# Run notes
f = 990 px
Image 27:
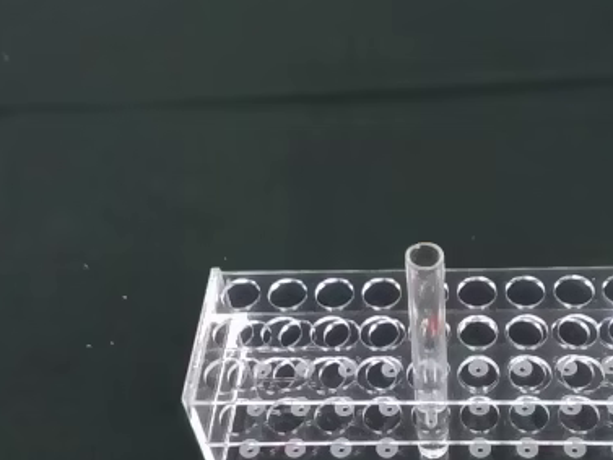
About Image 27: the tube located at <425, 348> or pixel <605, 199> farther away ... pixel <605, 199>
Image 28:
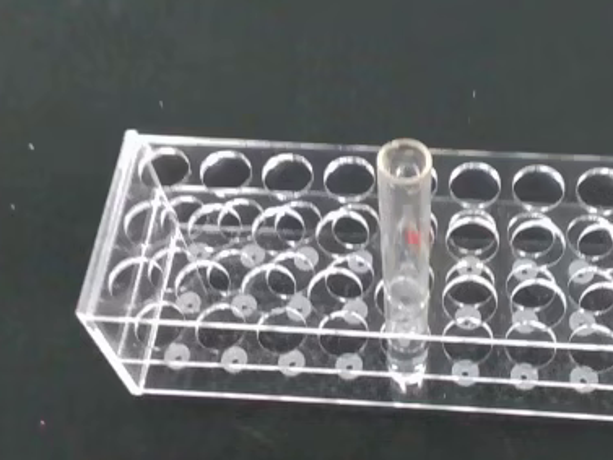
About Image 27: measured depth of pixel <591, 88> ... 69 centimetres
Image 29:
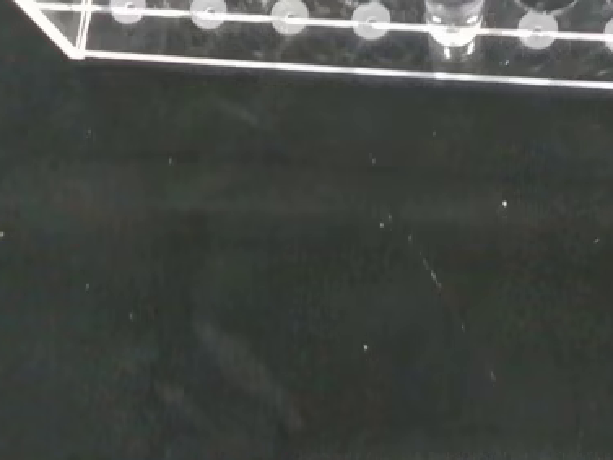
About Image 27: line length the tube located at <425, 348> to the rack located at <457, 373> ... 5 centimetres
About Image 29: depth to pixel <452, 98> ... 28 centimetres
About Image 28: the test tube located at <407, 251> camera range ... 32 centimetres
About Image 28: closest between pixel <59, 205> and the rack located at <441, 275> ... the rack located at <441, 275>
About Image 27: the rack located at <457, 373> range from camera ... 48 centimetres
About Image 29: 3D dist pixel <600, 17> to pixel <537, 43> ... 2 centimetres
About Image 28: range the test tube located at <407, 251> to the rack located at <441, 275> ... 9 centimetres
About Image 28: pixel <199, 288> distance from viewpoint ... 43 centimetres
